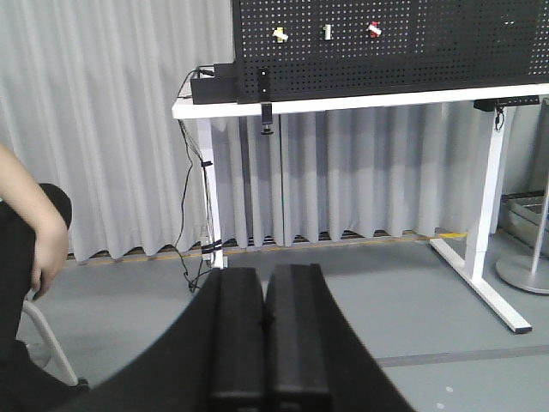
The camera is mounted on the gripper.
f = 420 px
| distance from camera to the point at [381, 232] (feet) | 7.1 |
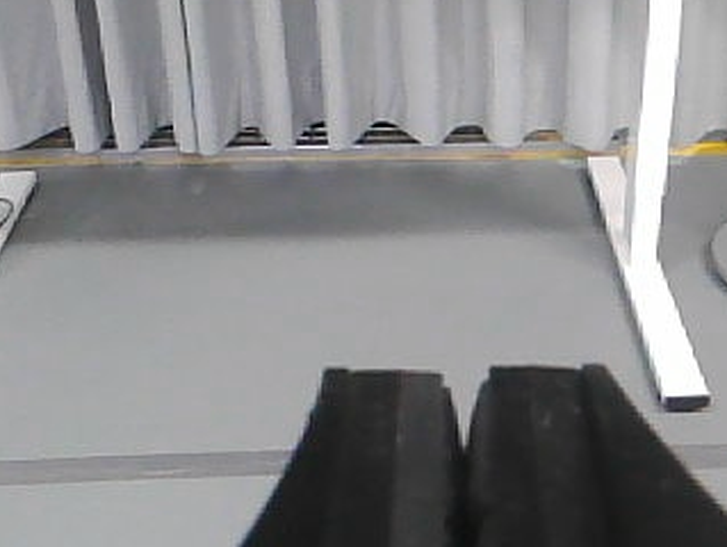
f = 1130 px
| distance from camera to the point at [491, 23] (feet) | 6.5 |
